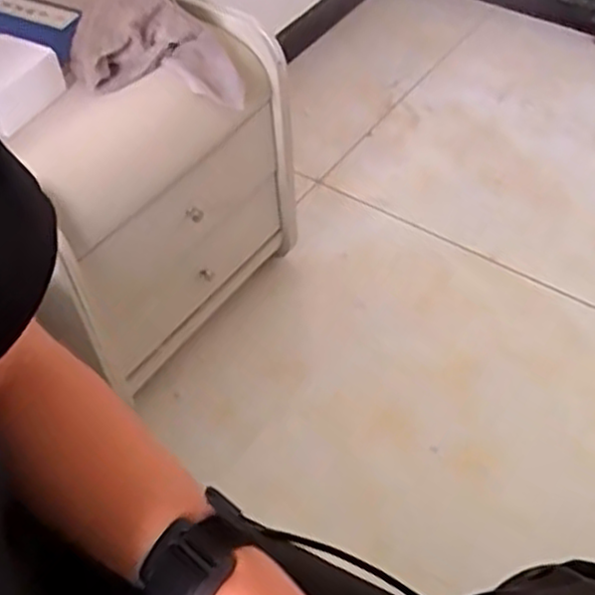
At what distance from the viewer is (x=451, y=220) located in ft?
4.714

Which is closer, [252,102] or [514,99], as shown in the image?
[252,102]

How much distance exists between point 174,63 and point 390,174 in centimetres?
63.4

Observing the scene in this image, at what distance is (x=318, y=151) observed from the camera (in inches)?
58.15

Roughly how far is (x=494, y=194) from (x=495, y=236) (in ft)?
0.411

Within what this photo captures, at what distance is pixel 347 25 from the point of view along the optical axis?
169.2 cm

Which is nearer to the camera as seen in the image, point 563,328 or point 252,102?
point 252,102

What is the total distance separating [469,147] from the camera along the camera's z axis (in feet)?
5.134

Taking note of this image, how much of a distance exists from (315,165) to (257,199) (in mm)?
355

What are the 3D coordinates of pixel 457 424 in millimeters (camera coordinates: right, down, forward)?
(246, 195, 1130)

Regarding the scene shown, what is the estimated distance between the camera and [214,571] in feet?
1.048

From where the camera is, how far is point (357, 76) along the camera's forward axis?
1.598 m

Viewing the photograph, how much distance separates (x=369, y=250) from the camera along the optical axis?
139.2 centimetres

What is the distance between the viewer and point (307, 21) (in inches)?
70.39

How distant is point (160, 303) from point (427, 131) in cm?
79.6

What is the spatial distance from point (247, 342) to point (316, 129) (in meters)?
0.495

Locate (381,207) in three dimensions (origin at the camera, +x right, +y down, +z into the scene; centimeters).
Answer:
(16.4, -17.6, 142.8)

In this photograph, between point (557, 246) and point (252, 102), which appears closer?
point (252, 102)

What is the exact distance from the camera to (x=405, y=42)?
1726 millimetres

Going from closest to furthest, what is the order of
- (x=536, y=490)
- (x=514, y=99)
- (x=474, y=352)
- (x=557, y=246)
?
(x=536, y=490)
(x=474, y=352)
(x=557, y=246)
(x=514, y=99)

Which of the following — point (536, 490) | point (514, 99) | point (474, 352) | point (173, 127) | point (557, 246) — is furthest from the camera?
point (514, 99)

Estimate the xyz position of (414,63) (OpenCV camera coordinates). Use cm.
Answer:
(26.9, -53.9, 166.9)

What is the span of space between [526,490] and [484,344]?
267 millimetres
